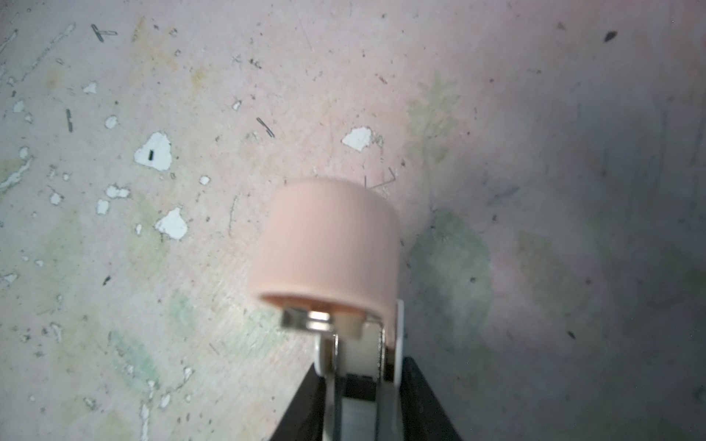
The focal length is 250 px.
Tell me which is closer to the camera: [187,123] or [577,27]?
[577,27]

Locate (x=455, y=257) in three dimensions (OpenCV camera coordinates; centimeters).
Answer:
(3.7, 1.0, 9.7)

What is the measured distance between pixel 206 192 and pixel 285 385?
8.8cm

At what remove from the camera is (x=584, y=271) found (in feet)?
0.295

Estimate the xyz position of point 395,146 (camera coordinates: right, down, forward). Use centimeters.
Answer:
(1.5, -3.2, 10.3)

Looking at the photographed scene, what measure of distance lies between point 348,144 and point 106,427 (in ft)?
0.547

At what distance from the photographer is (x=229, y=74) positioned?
117mm

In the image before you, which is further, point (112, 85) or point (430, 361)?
point (112, 85)

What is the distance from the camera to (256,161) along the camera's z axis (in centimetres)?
11.2

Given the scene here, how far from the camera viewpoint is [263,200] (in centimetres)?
11.0

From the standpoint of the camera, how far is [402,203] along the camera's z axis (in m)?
0.101

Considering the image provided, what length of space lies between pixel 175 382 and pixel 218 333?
0.098 feet

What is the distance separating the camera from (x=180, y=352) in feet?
0.369

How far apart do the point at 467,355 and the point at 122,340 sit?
155 mm

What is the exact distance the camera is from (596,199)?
0.091 m

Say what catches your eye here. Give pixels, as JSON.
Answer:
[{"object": "stapler", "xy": [328, 245]}]

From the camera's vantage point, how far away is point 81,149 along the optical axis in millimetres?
128
